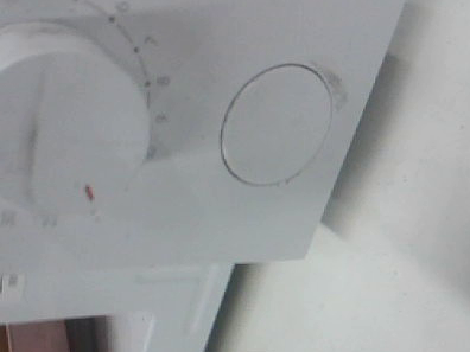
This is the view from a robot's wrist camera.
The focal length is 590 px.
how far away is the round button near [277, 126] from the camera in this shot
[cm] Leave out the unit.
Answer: 15.8
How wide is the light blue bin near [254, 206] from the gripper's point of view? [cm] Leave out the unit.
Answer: Not visible
